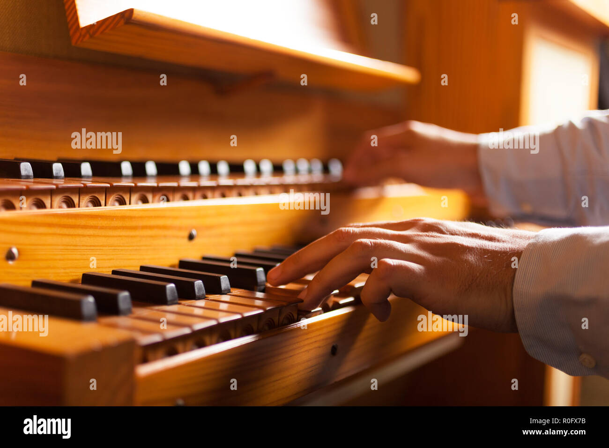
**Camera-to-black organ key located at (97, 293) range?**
53.0 cm.

